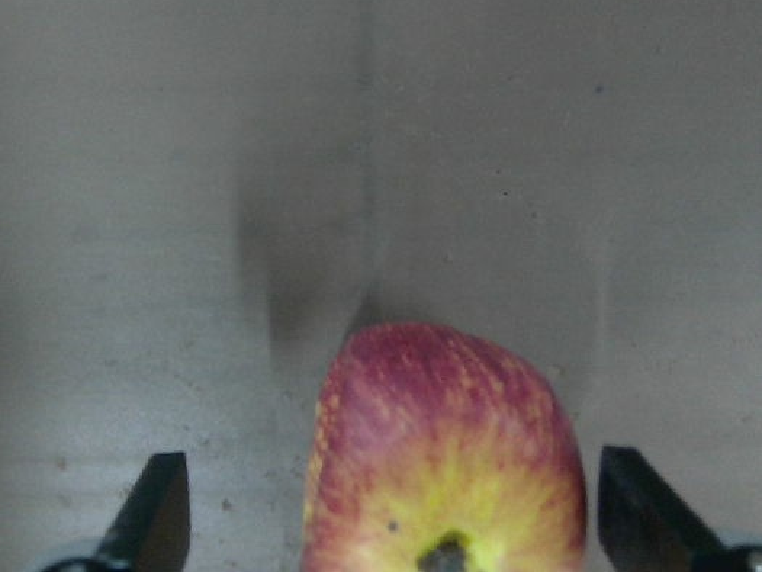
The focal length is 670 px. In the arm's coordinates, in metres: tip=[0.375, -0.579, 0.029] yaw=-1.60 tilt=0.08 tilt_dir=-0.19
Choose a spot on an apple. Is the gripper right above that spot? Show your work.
Apple: at (444, 466)
Going straight down, the gripper lands at: (389, 468)
Error right in the image ≈ 0.008 m
Error up in the image ≈ 0.014 m
Image right, in the arm's axes = (cos(yaw), sin(yaw)) = (cos(-1.60), sin(-1.60)) = (-0.029, -1.000)
Image up, in the arm's axes = (-sin(yaw), cos(yaw)) = (1.000, -0.029)
Move = error right × image right + error up × image up = 0.008 × (-0.029, -1.000) + 0.014 × (1.000, -0.029) = (0.014, -0.008) m
Target = tip + move = (0.375, -0.579) + (0.014, -0.008) = (0.389, -0.587) m
Distance to move = √(0.014² + (-0.008)²) = 0.016 m
Lined up (within 0.02 m)? 0.016 < 0.02, so yes
